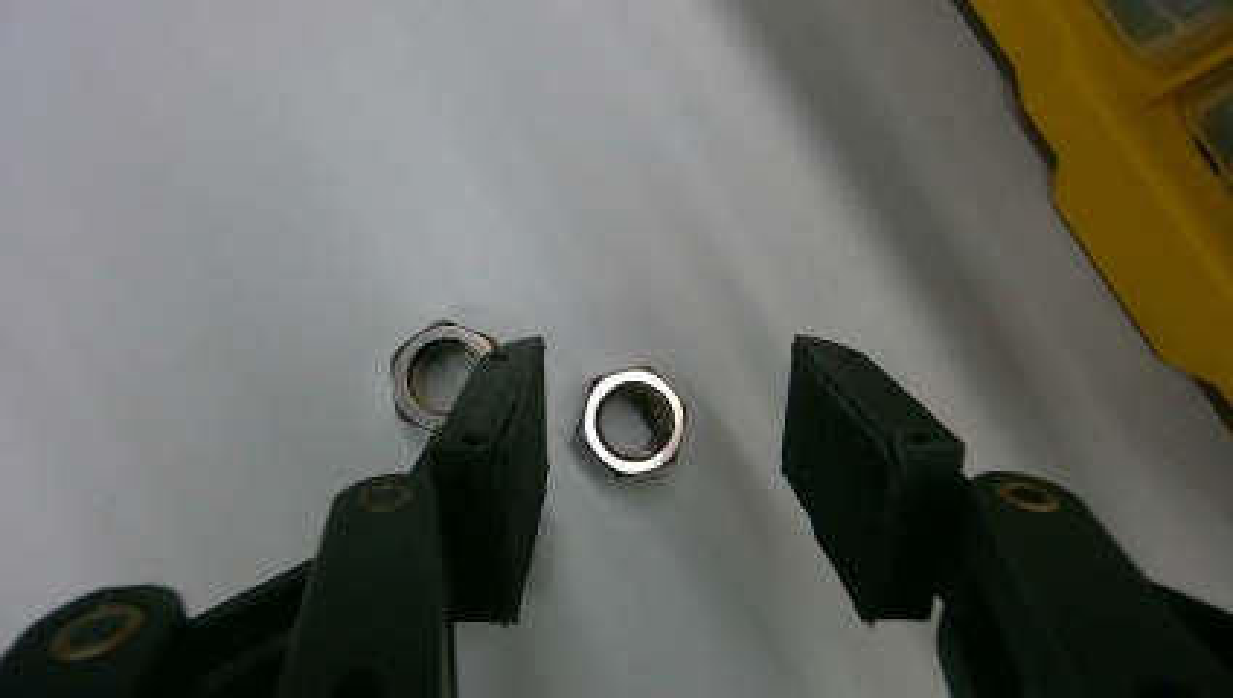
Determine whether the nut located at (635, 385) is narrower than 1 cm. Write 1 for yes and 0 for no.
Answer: 0
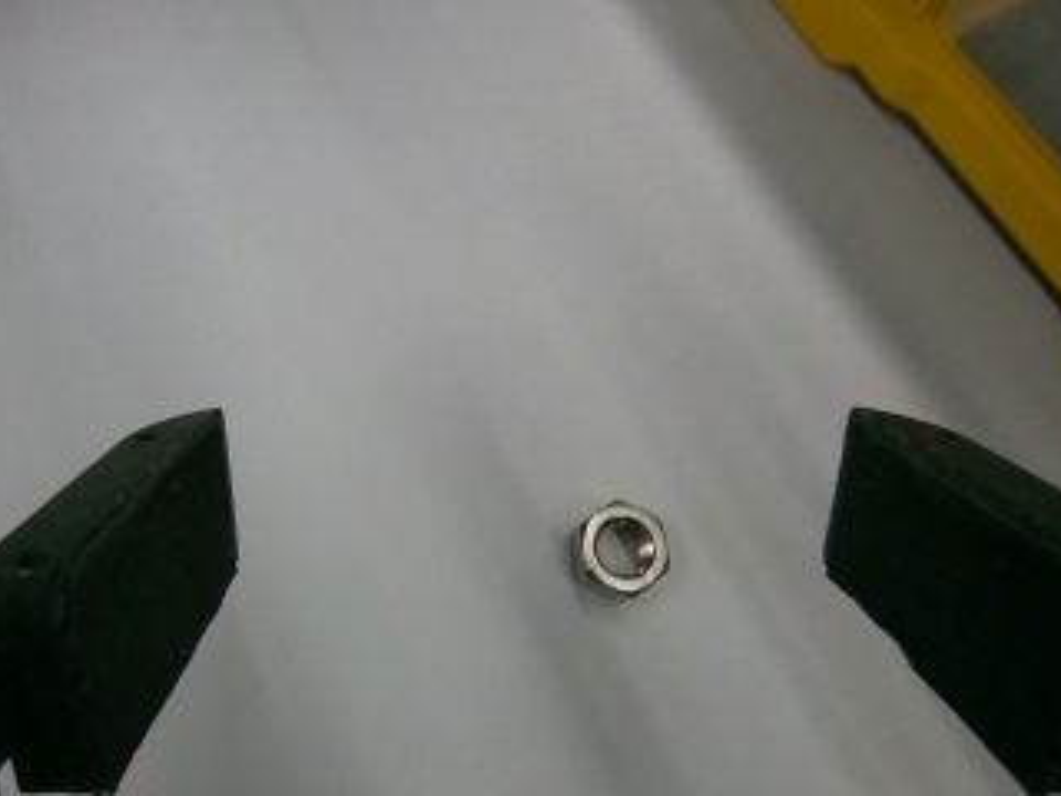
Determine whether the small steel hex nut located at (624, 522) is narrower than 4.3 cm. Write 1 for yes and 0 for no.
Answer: 1
